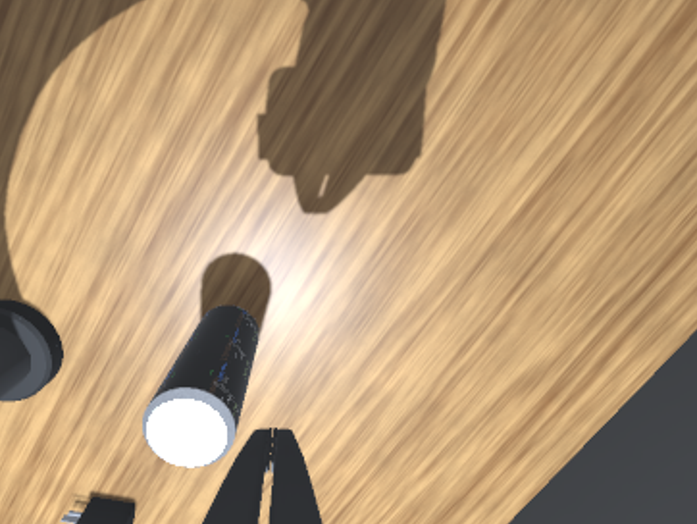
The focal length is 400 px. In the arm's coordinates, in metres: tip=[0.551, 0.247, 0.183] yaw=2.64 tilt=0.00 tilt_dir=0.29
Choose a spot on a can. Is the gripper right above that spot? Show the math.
Can: pixel (205, 390)
Where the gripper would land: (288, 290)
Error right in the picture ≈ -0.042 m
Error up in the picture ≈ -0.013 m
Picture right, in the arm's axes = (cos(yaw), sin(yaw)) = (cos(2.64), sin(2.64)) = (-0.877, 0.481)
Picture up, in the arm's axes = (-sin(yaw), cos(yaw)) = (-0.481, -0.877)
Move = error right × picture right + error up × picture up = -0.042 × (-0.877, 0.481) + (-0.013) × (-0.481, -0.877) = (0.043, -0.009) m
New position = tip + move = (0.551, 0.247) + (0.043, -0.009) = (0.594, 0.238) m
Length of the move = √(0.043² + (-0.009)²) = 0.044 m
Lined up (within 0.02 m)? 0.044 ≥ 0.02, so no
